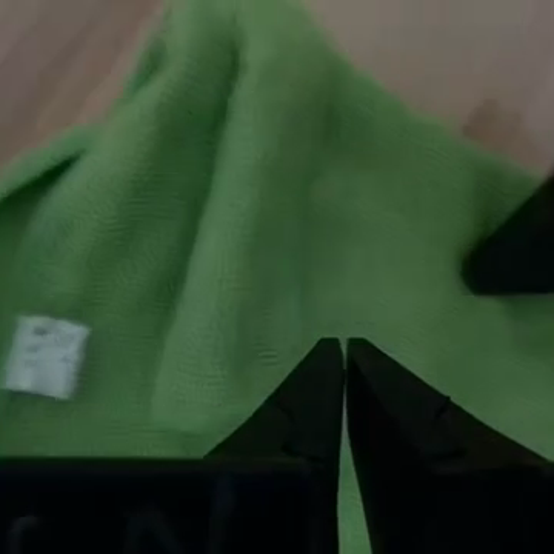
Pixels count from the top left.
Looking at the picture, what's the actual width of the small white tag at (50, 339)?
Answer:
about 0.020 m
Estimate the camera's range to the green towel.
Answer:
about 0.152 m
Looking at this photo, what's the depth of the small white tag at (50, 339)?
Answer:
about 0.148 m
